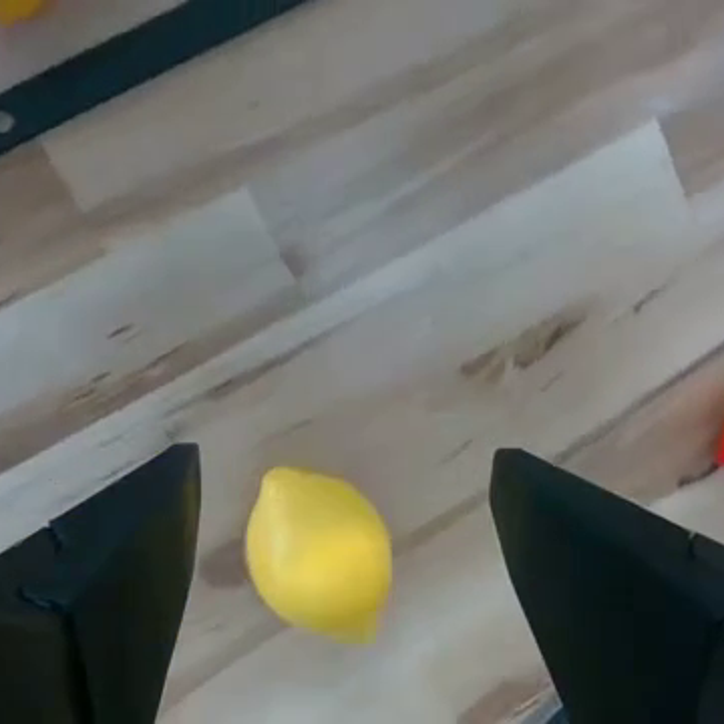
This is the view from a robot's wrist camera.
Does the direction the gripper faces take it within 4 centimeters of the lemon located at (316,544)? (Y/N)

N

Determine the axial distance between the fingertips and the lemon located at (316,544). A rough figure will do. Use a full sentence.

The fingertips would come level with the lemon located at (316,544) after a forward move of 6 centimeters.

